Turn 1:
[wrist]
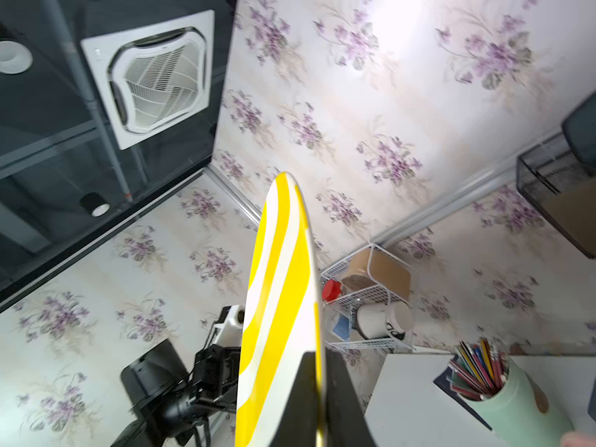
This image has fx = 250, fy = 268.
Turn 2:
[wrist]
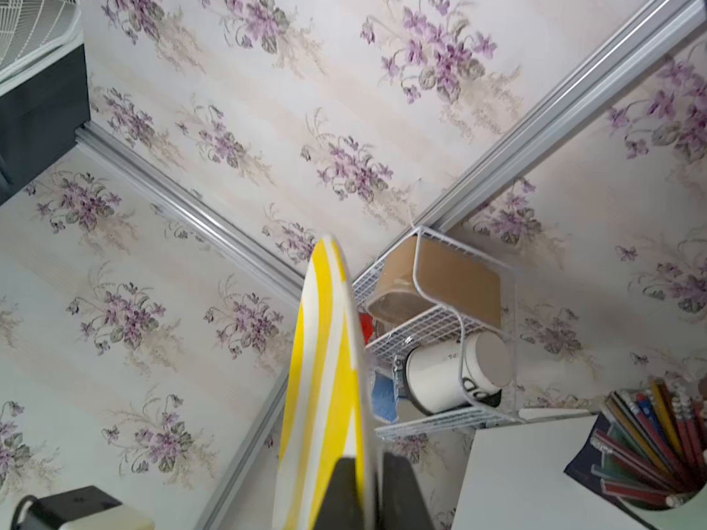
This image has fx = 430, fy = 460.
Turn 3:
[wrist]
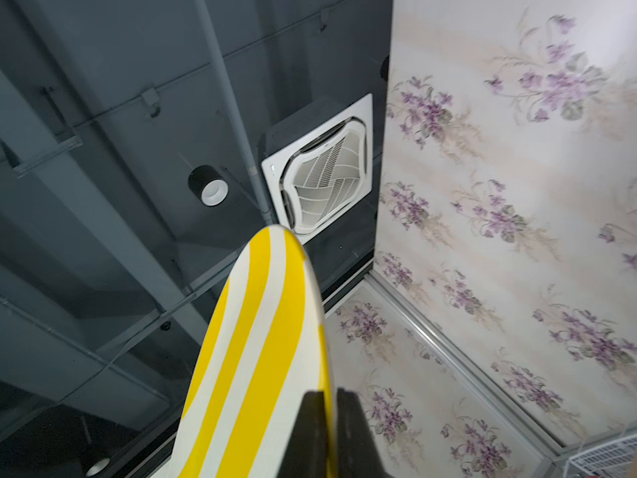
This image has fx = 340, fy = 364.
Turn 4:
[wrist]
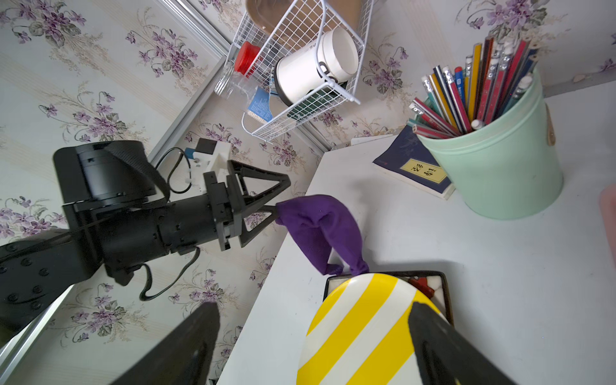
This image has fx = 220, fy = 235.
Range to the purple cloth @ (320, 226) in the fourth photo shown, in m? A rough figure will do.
0.36 m
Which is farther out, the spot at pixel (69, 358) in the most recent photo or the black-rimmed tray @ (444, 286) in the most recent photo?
the spot at pixel (69, 358) in the most recent photo
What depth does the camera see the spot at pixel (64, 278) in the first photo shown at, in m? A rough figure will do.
0.69 m
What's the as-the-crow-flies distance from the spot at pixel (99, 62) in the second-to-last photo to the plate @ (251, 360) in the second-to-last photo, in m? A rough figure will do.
2.40 m
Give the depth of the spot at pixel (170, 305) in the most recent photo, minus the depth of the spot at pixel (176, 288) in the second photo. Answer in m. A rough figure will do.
-0.24 m
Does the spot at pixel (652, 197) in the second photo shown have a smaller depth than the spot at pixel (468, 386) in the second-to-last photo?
yep
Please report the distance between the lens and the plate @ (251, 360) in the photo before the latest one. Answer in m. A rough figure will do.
0.16 m
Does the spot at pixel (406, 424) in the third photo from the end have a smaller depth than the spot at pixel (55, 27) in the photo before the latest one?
yep
